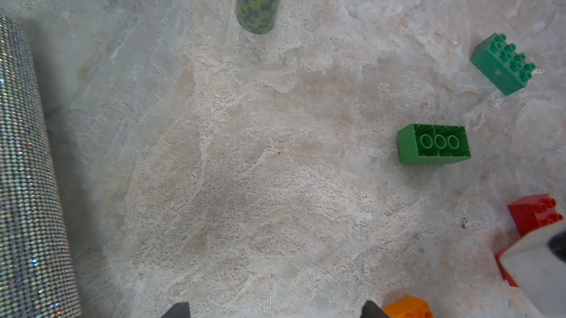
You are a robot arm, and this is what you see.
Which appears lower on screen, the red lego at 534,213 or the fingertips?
the fingertips

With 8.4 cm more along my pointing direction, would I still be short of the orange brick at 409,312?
nope

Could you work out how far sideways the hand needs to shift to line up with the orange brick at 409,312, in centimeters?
right 10

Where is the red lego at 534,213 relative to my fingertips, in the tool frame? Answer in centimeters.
right 26; down 4; forward 12

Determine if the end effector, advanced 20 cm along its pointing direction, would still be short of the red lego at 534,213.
nope

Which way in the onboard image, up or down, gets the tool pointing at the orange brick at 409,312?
down

